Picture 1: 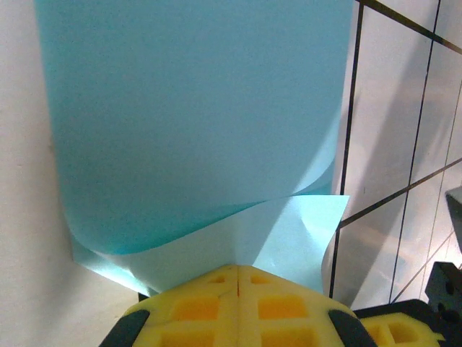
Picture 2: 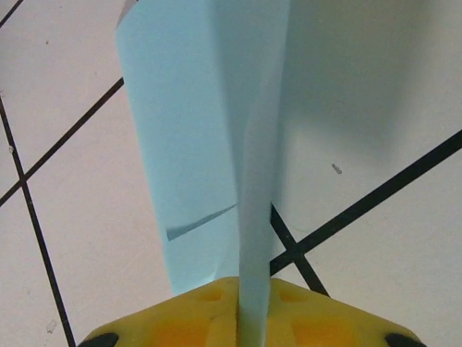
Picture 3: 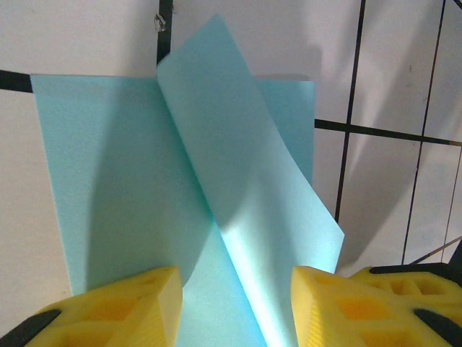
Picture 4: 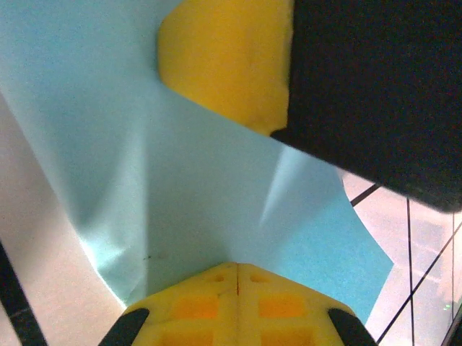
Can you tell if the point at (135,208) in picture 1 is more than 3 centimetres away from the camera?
Yes.

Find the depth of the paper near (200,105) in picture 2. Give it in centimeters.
13.4

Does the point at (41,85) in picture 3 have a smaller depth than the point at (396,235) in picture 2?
Yes.

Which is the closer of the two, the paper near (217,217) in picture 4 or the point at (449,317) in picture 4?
paper near (217,217) in picture 4

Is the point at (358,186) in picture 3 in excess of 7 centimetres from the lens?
Yes.

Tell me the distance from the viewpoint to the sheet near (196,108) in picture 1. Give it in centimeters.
7.3

